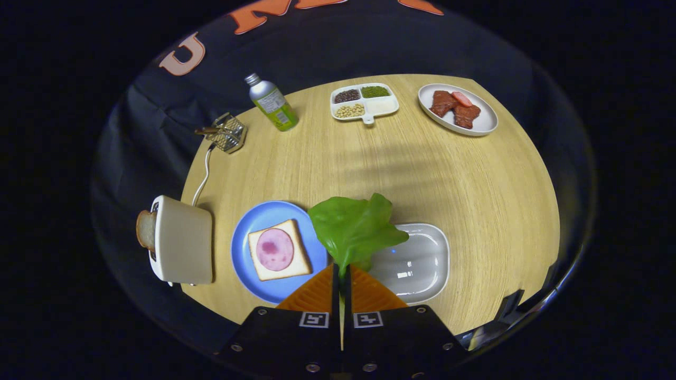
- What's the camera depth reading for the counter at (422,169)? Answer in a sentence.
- The camera is 278 millimetres from the counter at (422,169).
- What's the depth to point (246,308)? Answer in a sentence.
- I'd say 261 millimetres.
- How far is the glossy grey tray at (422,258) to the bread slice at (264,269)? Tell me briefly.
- Best guess: 263 millimetres.
